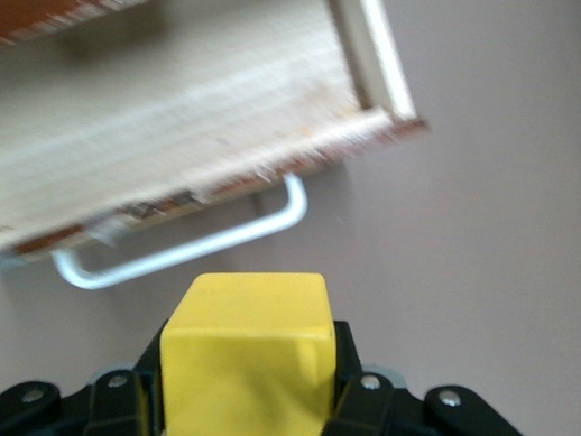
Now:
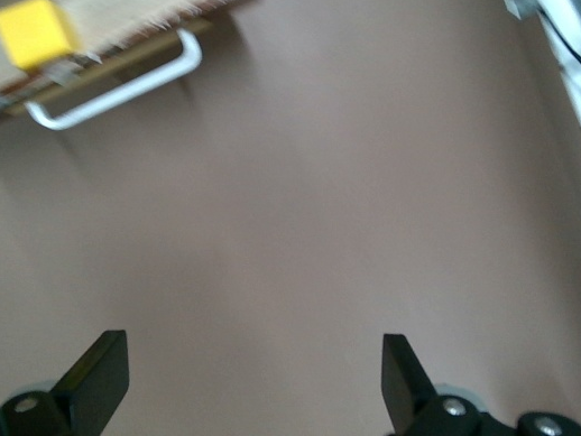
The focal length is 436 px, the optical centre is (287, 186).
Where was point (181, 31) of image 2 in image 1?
[289, 179]
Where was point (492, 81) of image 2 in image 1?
out of view
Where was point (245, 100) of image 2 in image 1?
[331, 231]
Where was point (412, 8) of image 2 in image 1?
[556, 138]
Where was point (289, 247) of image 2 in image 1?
hidden
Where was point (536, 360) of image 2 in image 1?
out of view
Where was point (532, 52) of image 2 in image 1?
out of view
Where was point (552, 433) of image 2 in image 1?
on the gripper
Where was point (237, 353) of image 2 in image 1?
out of view
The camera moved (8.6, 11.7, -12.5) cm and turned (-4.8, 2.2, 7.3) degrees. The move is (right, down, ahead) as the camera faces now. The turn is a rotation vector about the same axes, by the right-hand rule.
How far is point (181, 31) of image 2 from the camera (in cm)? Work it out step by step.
Match in image 1: (289, 179)
Lens distortion: small
Without the rotation = (289, 179) rotated by (4.8, -2.2, -7.3) degrees = (269, 143)
Disparity in y = 143 - 31 = 112 px
Pixels from centre = 143 - 186 = -43 px
Depth = (focal length * move down - pixels from centre * move ahead) / disparity = (436 * 11.7 - (-43) * (-12.5)) / 112 = (5101.2 - 537.5) / 112 = 4563.7 / 112 = 40.7 cm
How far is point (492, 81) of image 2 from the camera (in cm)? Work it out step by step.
Match in image 1: out of view, so can't triangulate
Estimated depth ≈ 60.1 cm
